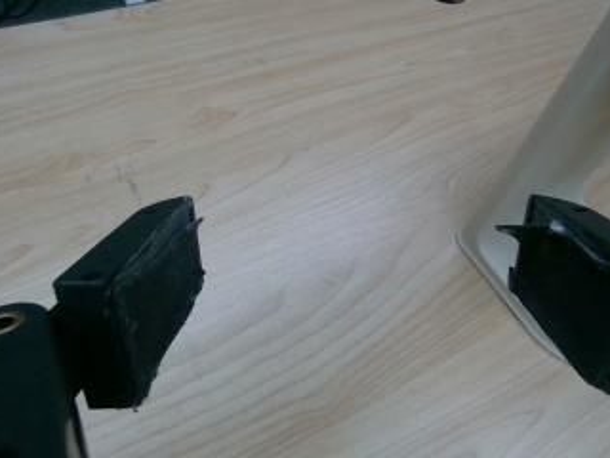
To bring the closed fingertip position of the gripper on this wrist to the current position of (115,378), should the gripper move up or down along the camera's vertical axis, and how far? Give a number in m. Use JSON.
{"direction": "down", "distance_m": 0.031}

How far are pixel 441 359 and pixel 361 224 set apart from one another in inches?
4.08

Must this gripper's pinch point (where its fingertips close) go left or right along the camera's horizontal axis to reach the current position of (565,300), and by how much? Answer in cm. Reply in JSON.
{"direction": "right", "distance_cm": 4.3}

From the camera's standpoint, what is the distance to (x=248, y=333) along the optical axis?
0.806 feet

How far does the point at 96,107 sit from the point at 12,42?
0.12 metres

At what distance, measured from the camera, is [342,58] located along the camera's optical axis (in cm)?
39.2

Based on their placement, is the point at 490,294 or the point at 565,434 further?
the point at 490,294

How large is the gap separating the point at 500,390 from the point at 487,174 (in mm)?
166

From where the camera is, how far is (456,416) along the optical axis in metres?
0.22

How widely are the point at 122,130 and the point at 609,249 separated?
1.087 feet

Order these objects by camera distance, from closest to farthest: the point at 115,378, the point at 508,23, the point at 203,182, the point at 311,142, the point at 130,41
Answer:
the point at 115,378
the point at 203,182
the point at 311,142
the point at 130,41
the point at 508,23

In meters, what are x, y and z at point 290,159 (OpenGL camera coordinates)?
(-0.010, 0.054, -0.320)

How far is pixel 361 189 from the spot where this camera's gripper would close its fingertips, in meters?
0.20

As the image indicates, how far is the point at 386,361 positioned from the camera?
0.24 meters

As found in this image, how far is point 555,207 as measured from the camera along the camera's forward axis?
89mm

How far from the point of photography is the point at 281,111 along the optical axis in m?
0.35

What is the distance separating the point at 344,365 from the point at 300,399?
0.03 meters

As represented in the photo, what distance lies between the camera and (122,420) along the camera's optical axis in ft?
0.72

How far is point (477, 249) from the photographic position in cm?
26.9

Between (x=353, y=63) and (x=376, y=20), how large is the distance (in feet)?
0.27

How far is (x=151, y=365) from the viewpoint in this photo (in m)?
0.08

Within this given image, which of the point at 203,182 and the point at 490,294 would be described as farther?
the point at 203,182

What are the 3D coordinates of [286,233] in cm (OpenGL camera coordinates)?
(-1.2, -0.3, -28.3)

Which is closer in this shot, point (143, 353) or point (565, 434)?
point (143, 353)

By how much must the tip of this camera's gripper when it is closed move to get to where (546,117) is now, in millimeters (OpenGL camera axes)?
(105, 50, -86)

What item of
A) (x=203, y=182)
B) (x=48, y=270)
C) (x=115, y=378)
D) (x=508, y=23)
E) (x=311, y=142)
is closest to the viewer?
(x=115, y=378)

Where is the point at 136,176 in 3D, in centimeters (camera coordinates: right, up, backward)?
(-12.0, 3.8, -30.4)
